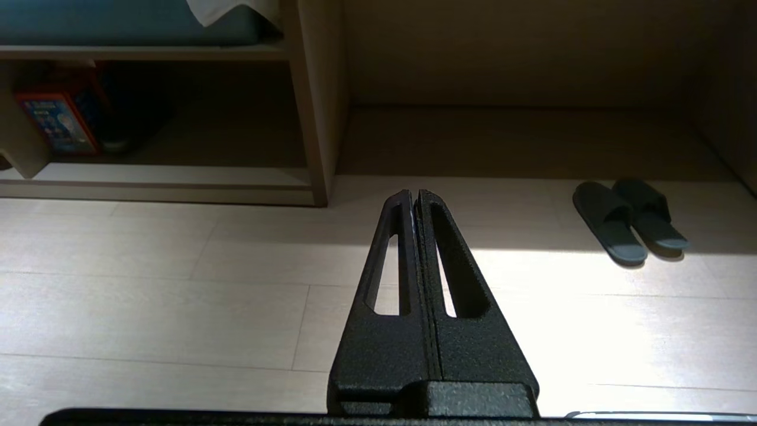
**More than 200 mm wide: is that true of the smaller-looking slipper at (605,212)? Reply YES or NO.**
NO.

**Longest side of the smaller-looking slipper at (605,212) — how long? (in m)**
That's around 0.262 m.

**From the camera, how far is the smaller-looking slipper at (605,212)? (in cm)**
95.6 cm or so.

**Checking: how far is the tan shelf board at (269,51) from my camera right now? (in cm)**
Approximately 75.7 cm.

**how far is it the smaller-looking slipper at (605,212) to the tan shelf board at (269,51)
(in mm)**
Close to 865 mm.

